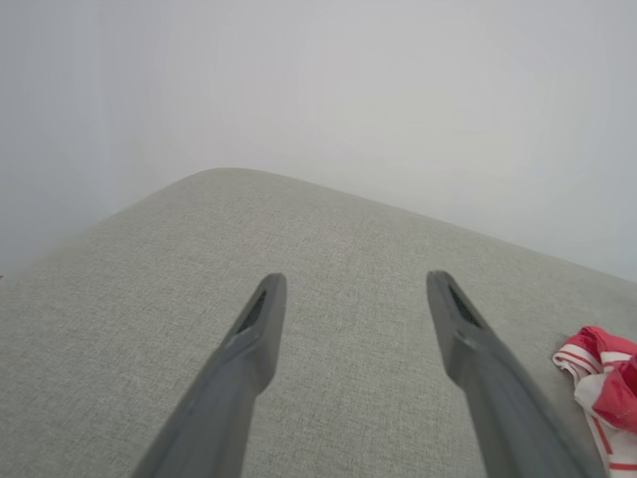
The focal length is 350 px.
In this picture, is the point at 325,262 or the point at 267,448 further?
the point at 325,262

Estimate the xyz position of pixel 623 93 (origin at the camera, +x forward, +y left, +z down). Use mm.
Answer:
(479, -470, -226)

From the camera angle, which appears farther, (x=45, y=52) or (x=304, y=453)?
(x=45, y=52)

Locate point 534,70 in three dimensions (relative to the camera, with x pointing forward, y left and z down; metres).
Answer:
(0.499, -0.332, -0.261)

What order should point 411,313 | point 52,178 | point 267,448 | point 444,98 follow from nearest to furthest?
point 267,448 < point 411,313 < point 444,98 < point 52,178

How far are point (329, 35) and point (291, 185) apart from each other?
0.262m

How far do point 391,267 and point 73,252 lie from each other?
11.42 inches

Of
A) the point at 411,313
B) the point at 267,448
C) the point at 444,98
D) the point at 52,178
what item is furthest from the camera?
the point at 52,178

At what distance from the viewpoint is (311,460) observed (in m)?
0.202

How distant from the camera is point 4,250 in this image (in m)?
0.782

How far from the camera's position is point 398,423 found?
22.0cm

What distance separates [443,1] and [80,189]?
2.645 ft

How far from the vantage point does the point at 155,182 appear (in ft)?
2.627

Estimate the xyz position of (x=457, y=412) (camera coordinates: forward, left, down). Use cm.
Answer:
(22.8, -9.1, 11.5)

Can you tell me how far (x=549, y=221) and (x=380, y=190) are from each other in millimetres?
318

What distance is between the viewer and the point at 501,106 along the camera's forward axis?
0.537 m

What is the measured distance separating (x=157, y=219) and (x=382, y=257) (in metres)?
0.238

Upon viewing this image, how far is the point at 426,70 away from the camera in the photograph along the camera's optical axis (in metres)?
0.544

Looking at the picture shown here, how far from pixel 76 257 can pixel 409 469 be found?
0.312 m

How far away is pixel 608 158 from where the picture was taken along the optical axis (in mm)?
528

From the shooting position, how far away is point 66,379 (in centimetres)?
22.6

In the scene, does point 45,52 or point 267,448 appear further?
point 45,52

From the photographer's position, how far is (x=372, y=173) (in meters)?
0.654
